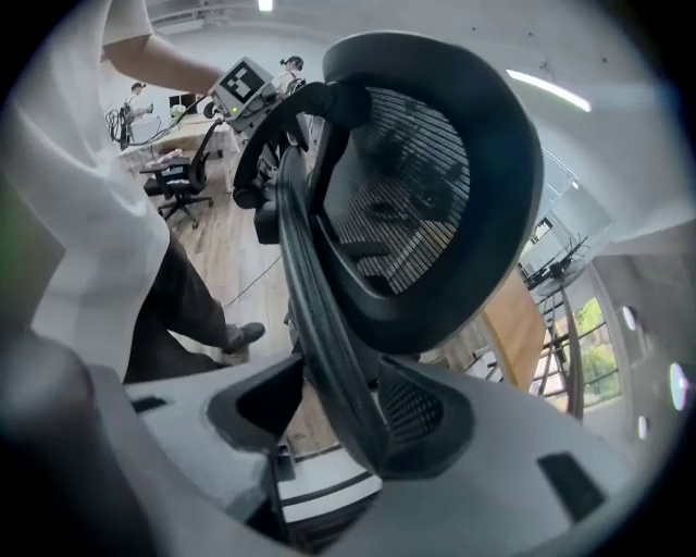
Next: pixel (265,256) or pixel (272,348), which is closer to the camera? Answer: Pixel (272,348)
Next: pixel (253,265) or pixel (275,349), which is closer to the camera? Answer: Pixel (275,349)
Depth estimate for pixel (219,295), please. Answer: 1025 millimeters
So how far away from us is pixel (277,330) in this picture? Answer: 1031 millimeters
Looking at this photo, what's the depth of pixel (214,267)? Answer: 1124 millimeters
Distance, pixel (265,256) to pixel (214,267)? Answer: 430 millimeters
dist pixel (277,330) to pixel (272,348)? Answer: 127 millimeters
